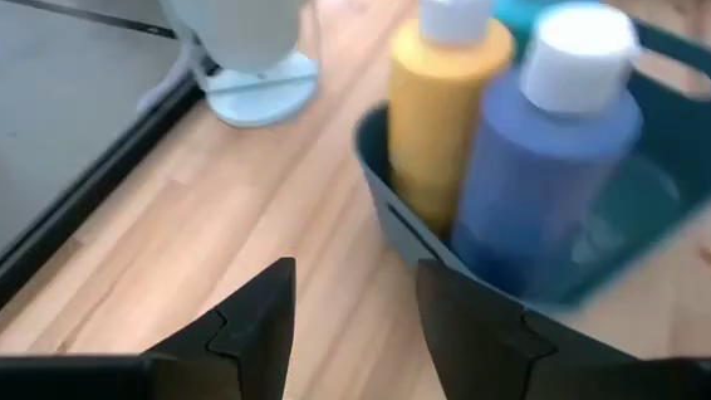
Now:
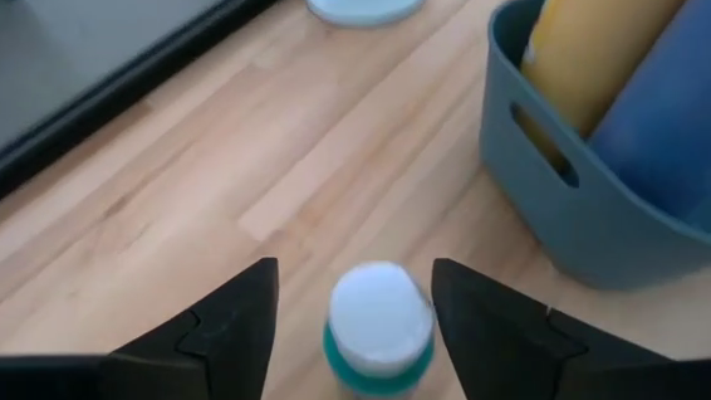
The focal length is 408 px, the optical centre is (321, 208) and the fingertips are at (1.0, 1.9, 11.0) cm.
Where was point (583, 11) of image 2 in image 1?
[415, 138]
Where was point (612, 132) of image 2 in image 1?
[465, 225]
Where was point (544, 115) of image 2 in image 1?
[410, 216]
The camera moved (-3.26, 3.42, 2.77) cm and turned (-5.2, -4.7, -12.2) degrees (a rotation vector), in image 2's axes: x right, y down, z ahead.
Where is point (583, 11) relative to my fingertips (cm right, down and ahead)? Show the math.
Match in image 1: (415, 138)
Lens distortion: small
Corrected for the turn = (415, 138) rotated by (5.2, 4.7, 12.2) degrees = (470, 123)
Disparity in x = 470 - 583 = -113 px
Pixels from centre = 470 - 321 = 149 px
Depth = (focal length · move right - pixels from centre · move ahead) / disparity = (408 · (-3.26) - 149 · 2.77) / (-113) = (-1330.08 - 412.73) / (-113) = -1742.81 / (-113) = 15.4 cm
Right of the camera = (x - centre x) · depth / focal length = (583 - 321) · 15.4 / 408 = 9.9 cm
Down from the camera = (y - centre y) · depth / focal length = (11 - 208) · 15.4 / 408 = -7.4 cm
From the fingertips = (right, down, depth) - fingertips = (9.9, -7.4, 15.4) - (1.0, 1.9, 11.0) = (8.9, -9.3, 4.4) cm
Between the fingers? no
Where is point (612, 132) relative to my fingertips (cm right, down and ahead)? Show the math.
Match in image 1: (465, 225)
Lens distortion: small
Corrected for the turn = (465, 225) rotated by (5.2, 4.7, 12.2) degrees = (500, 223)
Disparity in x = 500 - 612 = -112 px
Pixels from centre = 500 - 321 = 179 px
Depth = (focal length · move right - pixels from centre · move ahead) / disparity = (408 · (-3.26) - 179 · 2.77) / (-112) = (-1330.08 - 495.83) / (-112) = -1825.91 / (-112) = 16.3 cm
Right of the camera ≈ 11.8 cm
Down from the camera ≈ -3.1 cm
From the fingertips = (right, down, depth) - fingertips = (11.8, -3.1, 16.3) - (1.0, 1.9, 11.0) = (10.8, -5.0, 5.3) cm
Between the fingers? no
